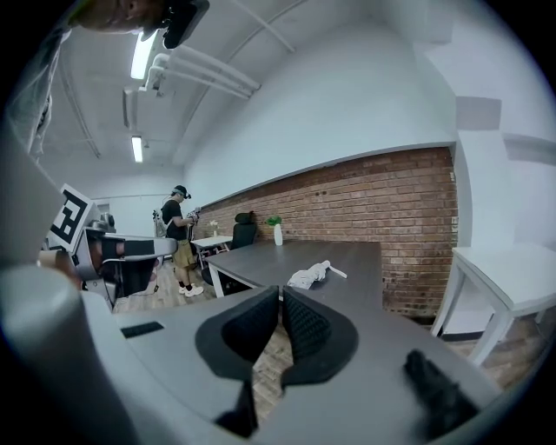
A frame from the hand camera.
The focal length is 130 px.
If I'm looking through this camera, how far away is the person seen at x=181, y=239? about 60 in
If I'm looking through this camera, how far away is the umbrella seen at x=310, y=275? about 19 in
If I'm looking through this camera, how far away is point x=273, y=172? about 52 in
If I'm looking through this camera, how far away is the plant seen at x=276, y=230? about 49 in
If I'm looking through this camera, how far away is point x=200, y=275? about 92 in
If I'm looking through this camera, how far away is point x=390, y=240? about 33 in
